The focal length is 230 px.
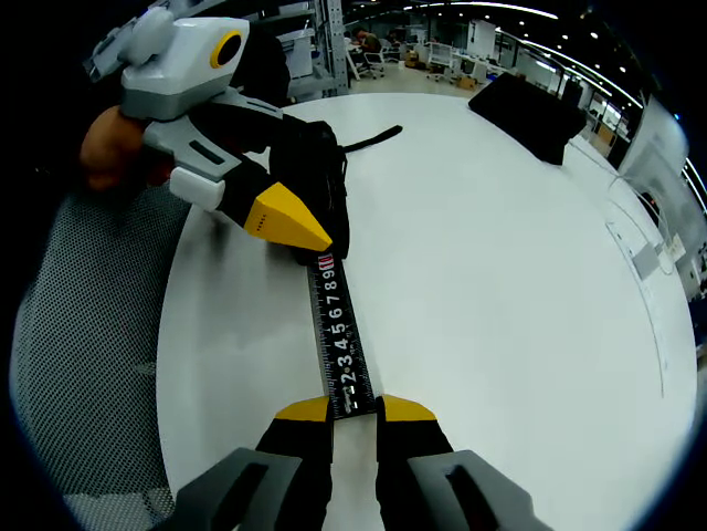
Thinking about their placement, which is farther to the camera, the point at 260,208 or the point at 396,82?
the point at 396,82

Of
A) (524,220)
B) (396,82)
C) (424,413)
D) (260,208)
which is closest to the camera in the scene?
(424,413)

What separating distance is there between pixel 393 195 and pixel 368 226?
1.78 inches

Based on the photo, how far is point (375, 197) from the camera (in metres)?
0.205

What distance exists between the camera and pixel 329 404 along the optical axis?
98 mm

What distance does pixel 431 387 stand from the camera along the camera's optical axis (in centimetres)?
12.8

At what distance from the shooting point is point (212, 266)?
7.19 inches

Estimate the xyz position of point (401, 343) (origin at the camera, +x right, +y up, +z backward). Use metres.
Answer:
(0.030, -0.040, -0.143)

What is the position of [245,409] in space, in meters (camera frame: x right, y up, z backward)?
(-0.072, -0.085, -0.125)

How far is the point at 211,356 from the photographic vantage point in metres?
0.143

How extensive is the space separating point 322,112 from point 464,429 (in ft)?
1.557

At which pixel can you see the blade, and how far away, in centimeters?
(337, 344), 11.7 centimeters

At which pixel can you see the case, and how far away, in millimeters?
(315, 178), 138 millimeters

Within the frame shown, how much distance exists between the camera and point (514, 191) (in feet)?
0.675

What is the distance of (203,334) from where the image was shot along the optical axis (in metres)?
0.152

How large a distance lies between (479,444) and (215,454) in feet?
0.581

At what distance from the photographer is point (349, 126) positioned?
28.9 centimetres

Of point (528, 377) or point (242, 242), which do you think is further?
point (242, 242)

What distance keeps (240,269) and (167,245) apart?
0.133 m
